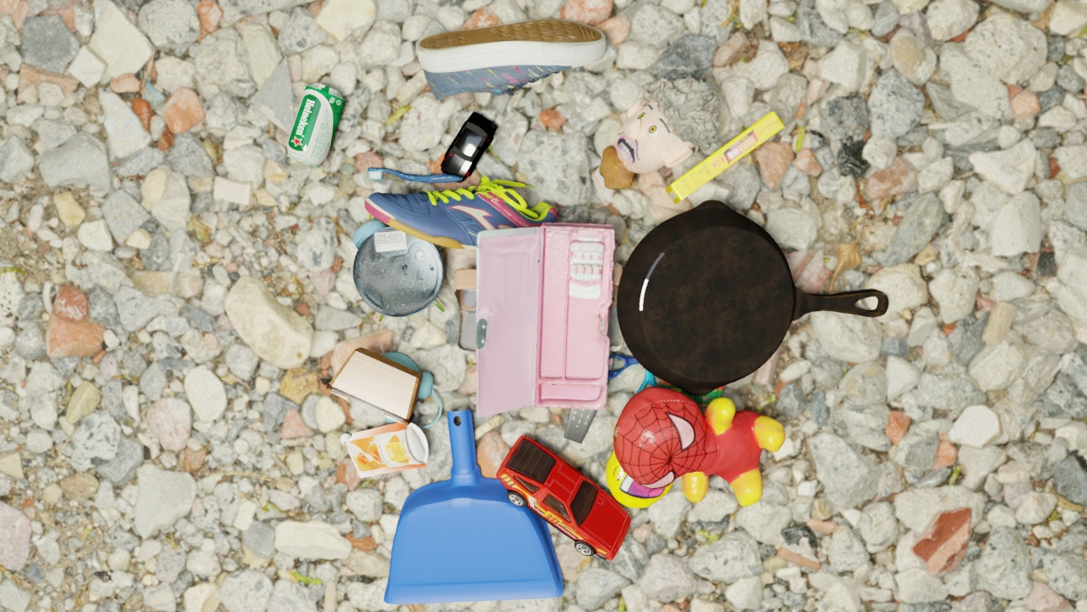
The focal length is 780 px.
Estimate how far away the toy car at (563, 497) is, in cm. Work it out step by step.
Endpoints: (504, 458), (622, 544)
Physical size ≈ 19.0 cm
Apparent size = √((622 - 504)² + (544 - 458)²) = 146 px
Distance from the camera = focal length · physical size / apparent size = 780 · 19.0 / 146 = 101.5 cm
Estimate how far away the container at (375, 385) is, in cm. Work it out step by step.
Endpoints: (340, 368), (417, 400)
Physical size ≈ 10.6 cm
Apparent size = √((417 - 340)² + (400 - 368)²) = 83 px
Distance from the camera = focal length · physical size / apparent size = 780 · 10.6 / 83 = 99.6 cm
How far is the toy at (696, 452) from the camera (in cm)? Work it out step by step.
Endpoints: (613, 439), (785, 439)
Physical size ≈ 21.7 cm
Apparent size = 785 - 613 = 172 px
Distance from the camera = focal length · physical size / apparent size = 780 · 21.7 / 172 = 98.4 cm
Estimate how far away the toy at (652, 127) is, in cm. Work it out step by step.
Endpoints: (599, 168), (720, 102)
Physical size ≈ 17.0 cm
Apparent size = √((720 - 599)² + (168 - 102)²) = 138 px
Distance from the camera = focal length · physical size / apparent size = 780 · 17.0 / 138 = 96.1 cm
